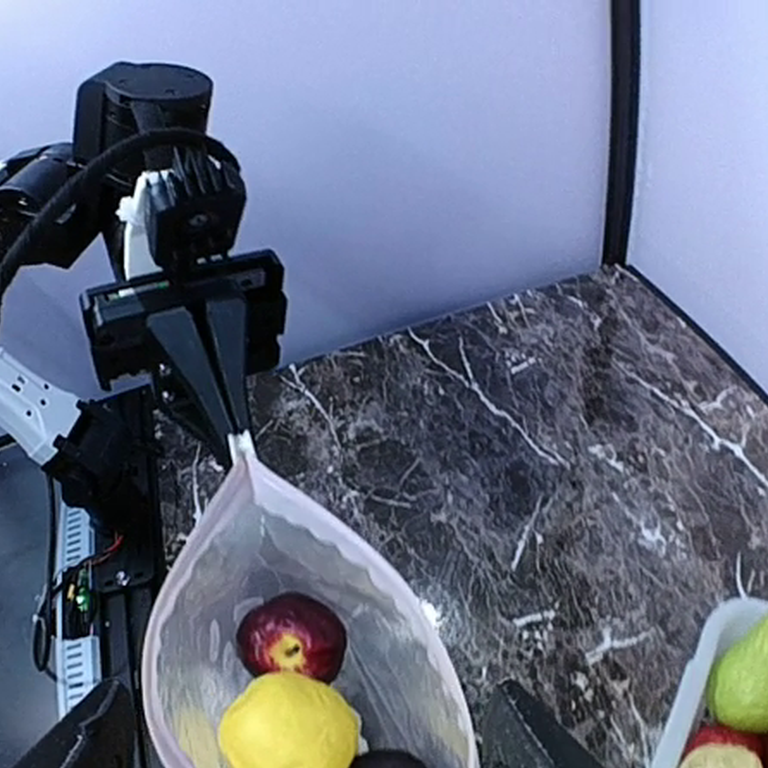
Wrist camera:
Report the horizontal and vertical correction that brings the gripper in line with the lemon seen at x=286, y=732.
Left by 1.2 centimeters; down by 18.1 centimeters
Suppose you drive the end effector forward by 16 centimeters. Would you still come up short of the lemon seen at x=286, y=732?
No
